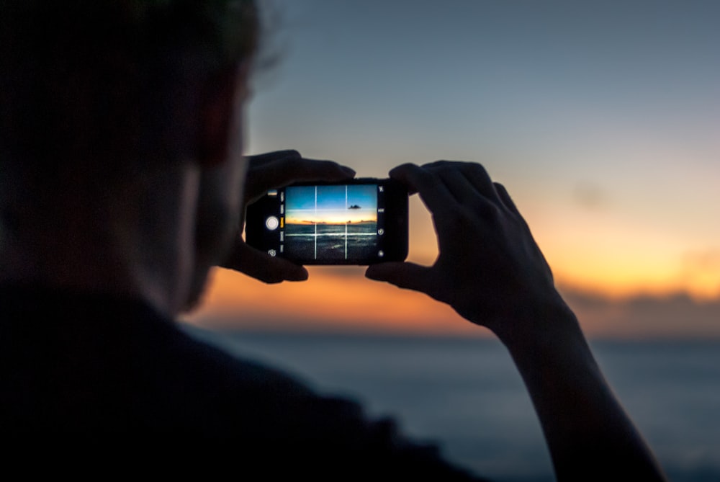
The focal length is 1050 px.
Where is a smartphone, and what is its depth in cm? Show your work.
Pixel: (331, 222)
Opposite edges: (245, 227), (406, 220)
Apparent size = √((406 - 245)² + (227 - 220)²) = 161 px
Actual size ≈ 12.6 cm
Distance from the camera = focal length × actual size / apparent size = 1050 × 12.6 / 161 = 82.2 cm
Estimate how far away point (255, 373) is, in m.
0.49
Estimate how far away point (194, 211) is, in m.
0.53
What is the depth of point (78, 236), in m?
0.50
